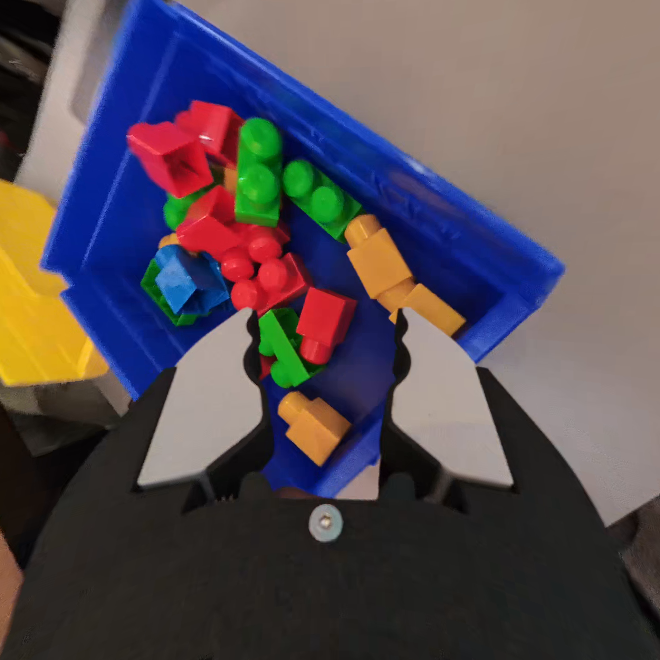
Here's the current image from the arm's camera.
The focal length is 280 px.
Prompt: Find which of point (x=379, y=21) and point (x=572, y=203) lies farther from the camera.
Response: point (x=379, y=21)

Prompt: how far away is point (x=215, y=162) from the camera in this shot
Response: around 9.2 in

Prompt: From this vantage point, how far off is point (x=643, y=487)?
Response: around 6.7 in

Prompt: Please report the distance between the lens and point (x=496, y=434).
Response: around 2.7 in

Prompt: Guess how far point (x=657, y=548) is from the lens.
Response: around 21.8 in

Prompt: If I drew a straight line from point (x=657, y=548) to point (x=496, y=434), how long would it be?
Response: around 34.7 in

